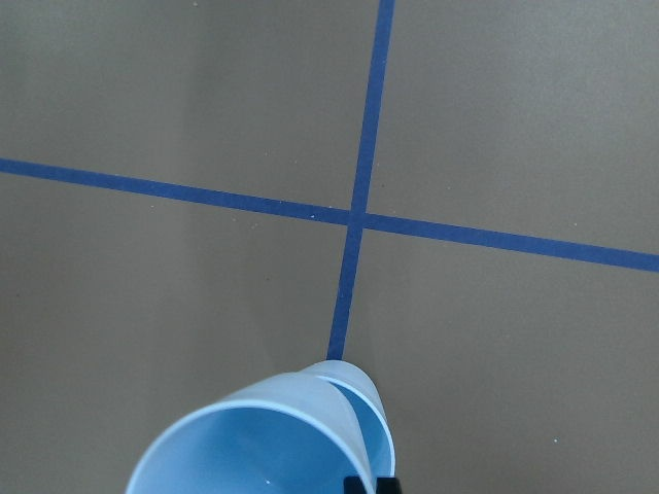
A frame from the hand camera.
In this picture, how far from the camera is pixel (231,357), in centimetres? Roughly 31.5 centimetres.
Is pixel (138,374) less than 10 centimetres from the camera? No.
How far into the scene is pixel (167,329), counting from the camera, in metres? Roughly 0.322 metres.
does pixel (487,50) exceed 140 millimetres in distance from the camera Yes.
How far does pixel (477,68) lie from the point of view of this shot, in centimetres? Roughly 29.6 centimetres.
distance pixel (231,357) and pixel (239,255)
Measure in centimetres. Roughly 6.8 centimetres.
